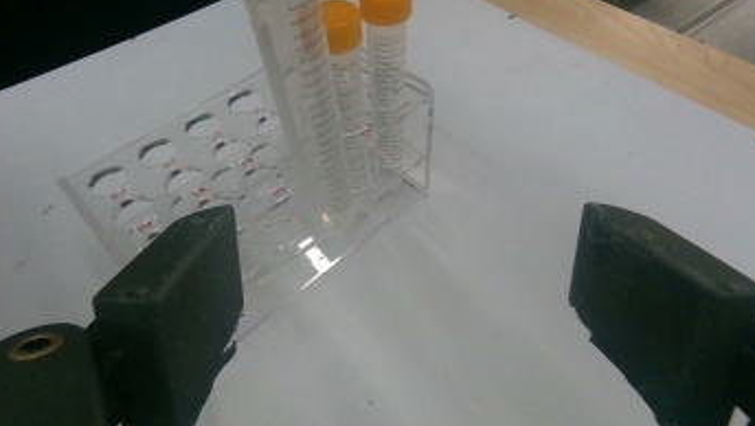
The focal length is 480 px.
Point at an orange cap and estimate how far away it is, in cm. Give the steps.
Pixel: (387, 14)
Opposite edges: (361, 1), (411, 1)
Span in pixels = 411 − 361 = 50 px
Real span ≈ 1.9 cm
Depth = focal length × real span ÷ span in pixels = 480 × 1.9 ÷ 50 = 18.2 cm
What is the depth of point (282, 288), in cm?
24.4
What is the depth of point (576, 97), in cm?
32.1
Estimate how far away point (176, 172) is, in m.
0.21
